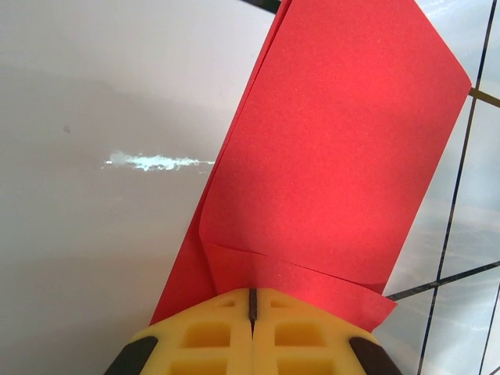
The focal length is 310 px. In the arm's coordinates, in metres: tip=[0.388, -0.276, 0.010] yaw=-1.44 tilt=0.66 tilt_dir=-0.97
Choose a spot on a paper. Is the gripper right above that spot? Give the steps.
Paper: at (336, 156)
Going straight down, the gripper lands at: (249, 299)
Error right in the picture ≈ 0.035 m
Error up in the picture ≈ 0.043 m
Picture right, in the arm's axes = (cos(yaw), sin(yaw)) = (cos(-1.44), sin(-1.44)) = (0.130, -0.991)
Picture up, in the arm's axes = (-sin(yaw), cos(yaw)) = (0.991, 0.130)
Move = error right × picture right + error up × picture up = 0.035 × (0.130, -0.991) + 0.043 × (0.991, 0.130) = (0.047, -0.029) m
New position = tip + move = (0.388, -0.276) + (0.047, -0.029) = (0.435, -0.305) m
Length of the move = √(0.047² + (-0.029)²) = 0.055 m
Lined up (within 0.02 m)? 0.055 ≥ 0.02, so no
